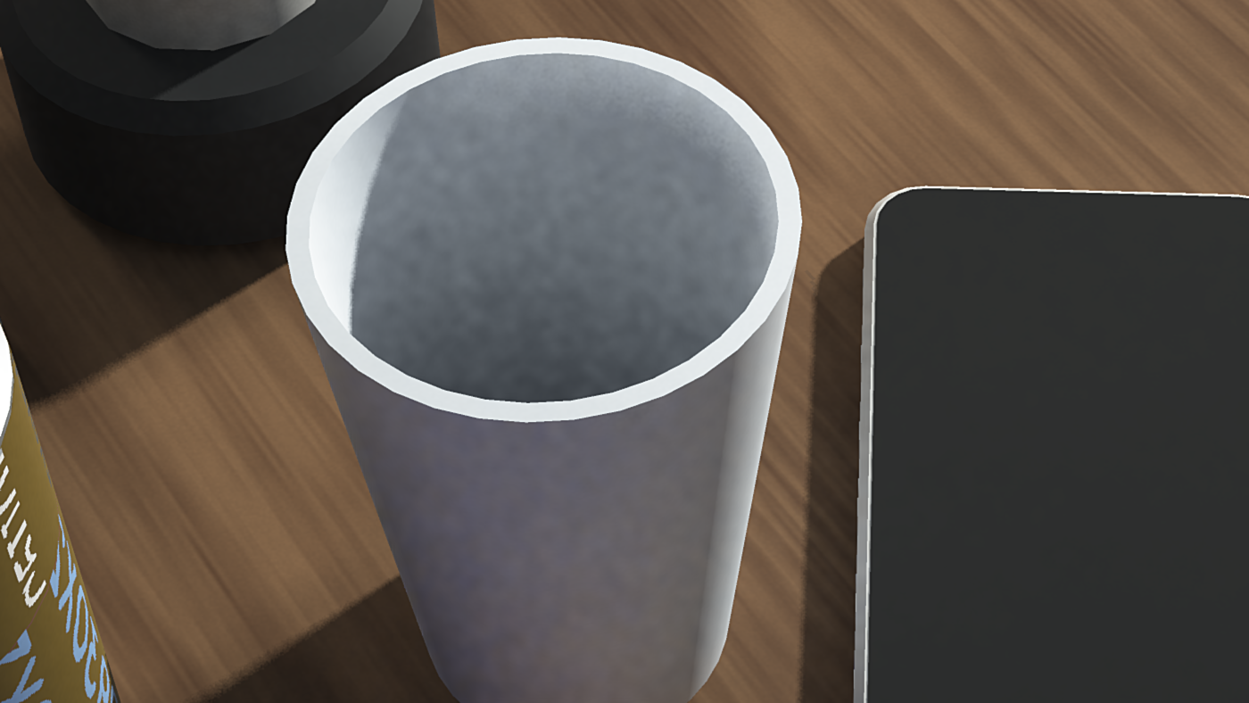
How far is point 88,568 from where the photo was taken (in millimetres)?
455

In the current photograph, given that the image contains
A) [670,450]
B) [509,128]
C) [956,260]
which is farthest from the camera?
[956,260]

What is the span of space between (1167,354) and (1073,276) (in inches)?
0.85

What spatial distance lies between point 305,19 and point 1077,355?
13.9cm

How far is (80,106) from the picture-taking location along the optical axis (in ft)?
1.558

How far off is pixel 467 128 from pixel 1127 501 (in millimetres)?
122

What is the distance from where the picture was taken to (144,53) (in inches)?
18.82

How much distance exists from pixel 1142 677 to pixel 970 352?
0.216ft

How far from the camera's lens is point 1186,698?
423mm

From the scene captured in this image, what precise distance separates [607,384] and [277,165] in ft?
0.256

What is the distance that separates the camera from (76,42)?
48.0 cm

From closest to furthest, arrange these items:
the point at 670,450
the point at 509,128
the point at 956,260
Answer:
the point at 670,450 → the point at 509,128 → the point at 956,260

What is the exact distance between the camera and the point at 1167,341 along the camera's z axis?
46.6cm

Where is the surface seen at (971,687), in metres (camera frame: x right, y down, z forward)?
(0.051, 0.049, 0.426)

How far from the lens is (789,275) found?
36.8cm

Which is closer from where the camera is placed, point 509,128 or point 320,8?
point 509,128

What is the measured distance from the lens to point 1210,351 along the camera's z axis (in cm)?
46.4

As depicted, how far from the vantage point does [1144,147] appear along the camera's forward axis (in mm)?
505

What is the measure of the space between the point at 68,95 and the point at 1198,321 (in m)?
0.188

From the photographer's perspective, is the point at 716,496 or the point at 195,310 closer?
the point at 716,496

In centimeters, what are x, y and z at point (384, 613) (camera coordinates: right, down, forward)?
(-3.7, 4.1, 44.8)

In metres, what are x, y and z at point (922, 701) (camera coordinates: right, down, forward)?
(0.044, 0.051, 0.424)

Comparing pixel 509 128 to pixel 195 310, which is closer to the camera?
pixel 509 128
